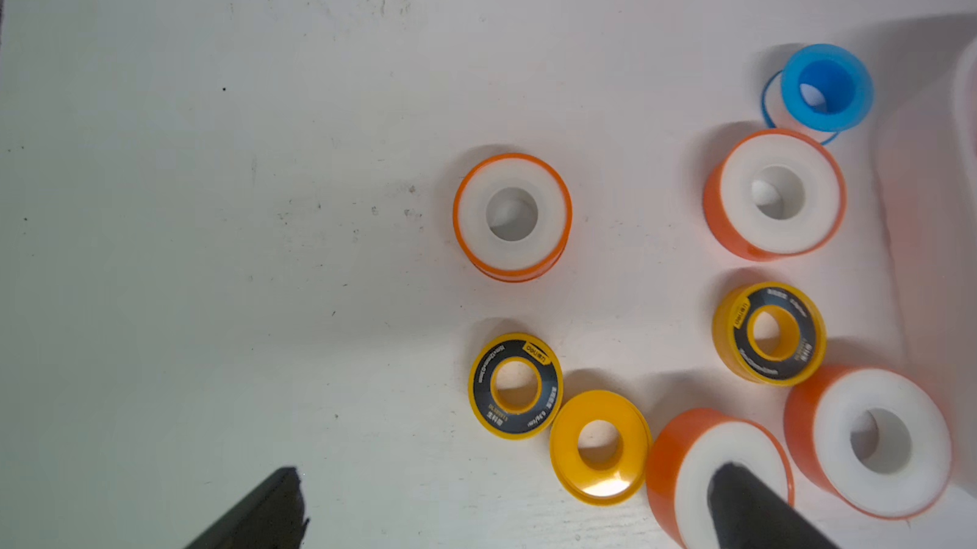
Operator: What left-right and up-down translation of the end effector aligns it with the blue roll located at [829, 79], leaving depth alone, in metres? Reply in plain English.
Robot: 0.195 metres right and 0.065 metres up in the gripper's own frame.
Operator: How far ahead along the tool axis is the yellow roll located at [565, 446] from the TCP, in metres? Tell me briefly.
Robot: The yellow roll located at [565, 446] is 0.095 metres ahead.
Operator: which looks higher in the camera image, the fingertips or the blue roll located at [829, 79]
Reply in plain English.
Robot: In the camera image, the blue roll located at [829, 79] appears higher than the fingertips.
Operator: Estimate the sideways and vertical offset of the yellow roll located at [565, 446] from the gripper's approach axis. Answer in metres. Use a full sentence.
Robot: It's 0.025 metres right and 0.101 metres down in the gripper's frame.
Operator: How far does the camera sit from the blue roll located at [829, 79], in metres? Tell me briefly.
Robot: I'd say 0.259 metres.
